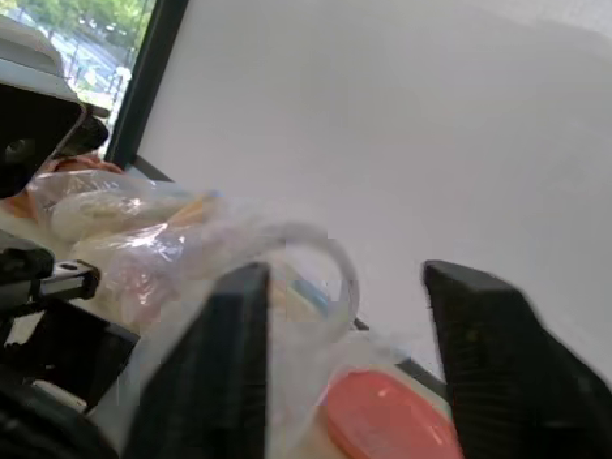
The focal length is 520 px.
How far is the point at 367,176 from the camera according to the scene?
2.285 ft

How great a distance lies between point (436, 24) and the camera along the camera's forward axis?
2.128 ft

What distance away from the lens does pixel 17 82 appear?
0.121 meters

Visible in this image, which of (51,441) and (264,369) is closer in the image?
(264,369)

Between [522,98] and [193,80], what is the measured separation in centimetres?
49.6

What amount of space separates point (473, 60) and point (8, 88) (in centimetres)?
60.1

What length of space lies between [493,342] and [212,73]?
0.817 meters

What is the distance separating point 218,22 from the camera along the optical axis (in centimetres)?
81.7

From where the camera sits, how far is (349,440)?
41.7 cm

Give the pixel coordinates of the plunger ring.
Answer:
(320,273)

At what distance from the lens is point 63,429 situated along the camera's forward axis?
0.107 meters

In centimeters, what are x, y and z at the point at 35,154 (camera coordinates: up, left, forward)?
(2.1, 7.7, 14.4)

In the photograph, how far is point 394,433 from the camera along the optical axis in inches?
17.91

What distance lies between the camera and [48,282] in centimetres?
16.6

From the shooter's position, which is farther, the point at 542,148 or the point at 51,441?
the point at 542,148

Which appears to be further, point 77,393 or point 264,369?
point 77,393

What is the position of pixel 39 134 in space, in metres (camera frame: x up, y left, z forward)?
(0.026, 0.073, 0.139)

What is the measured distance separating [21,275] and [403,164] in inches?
22.46
